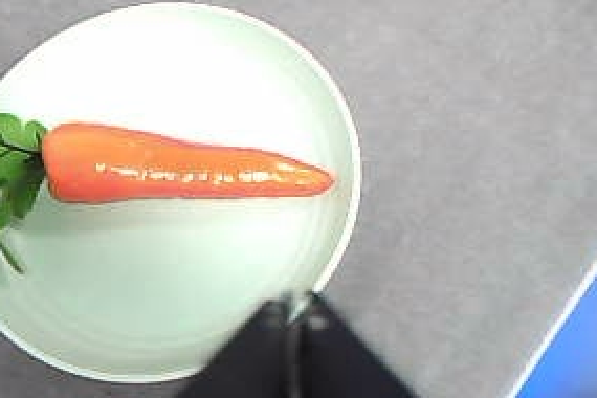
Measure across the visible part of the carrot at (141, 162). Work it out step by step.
Real span ≈ 12.8 cm
Edges: (42, 162), (302, 162)
Apparent span = 302 - 42 = 260 px
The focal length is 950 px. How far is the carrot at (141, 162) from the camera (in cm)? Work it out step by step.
Distance from the camera = focal length × real span / apparent span = 950 × 12.8 / 260 = 46.8 cm
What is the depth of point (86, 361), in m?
0.435
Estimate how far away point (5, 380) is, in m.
0.451
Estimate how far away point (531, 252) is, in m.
0.461
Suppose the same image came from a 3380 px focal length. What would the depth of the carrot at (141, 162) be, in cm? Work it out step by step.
Distance from the camera = focal length × real span / apparent span = 3380 × 12.8 / 260 = 166.4 cm
